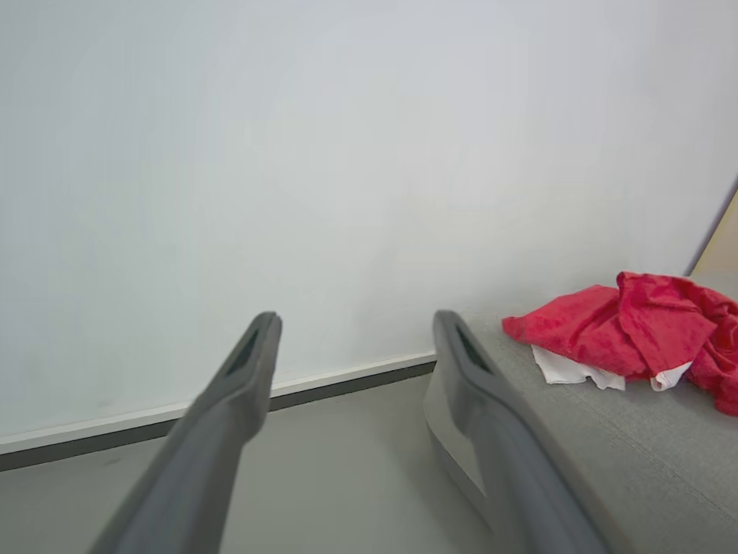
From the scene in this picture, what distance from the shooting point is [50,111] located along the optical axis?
1.367 ft

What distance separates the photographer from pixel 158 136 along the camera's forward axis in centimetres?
48.3

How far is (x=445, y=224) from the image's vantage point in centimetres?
79.6

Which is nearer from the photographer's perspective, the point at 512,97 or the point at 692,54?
the point at 512,97

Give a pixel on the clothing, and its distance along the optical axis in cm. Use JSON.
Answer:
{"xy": [658, 339], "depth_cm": 45.4}

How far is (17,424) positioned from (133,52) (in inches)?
22.78

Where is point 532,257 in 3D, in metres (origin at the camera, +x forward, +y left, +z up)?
(0.985, -0.415, 0.048)

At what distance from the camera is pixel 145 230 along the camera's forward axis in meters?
0.522

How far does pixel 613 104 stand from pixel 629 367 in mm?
690

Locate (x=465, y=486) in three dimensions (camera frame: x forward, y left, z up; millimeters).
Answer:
(622, -162, -350)

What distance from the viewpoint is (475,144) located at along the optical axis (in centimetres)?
74.1

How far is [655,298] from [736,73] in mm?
1049

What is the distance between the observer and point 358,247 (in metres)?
0.714

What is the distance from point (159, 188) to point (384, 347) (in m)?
0.564

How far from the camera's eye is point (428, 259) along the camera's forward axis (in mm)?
816

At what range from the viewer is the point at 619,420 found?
0.446m

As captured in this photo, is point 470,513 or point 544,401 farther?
point 470,513

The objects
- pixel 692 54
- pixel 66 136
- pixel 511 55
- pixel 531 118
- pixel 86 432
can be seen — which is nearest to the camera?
pixel 66 136
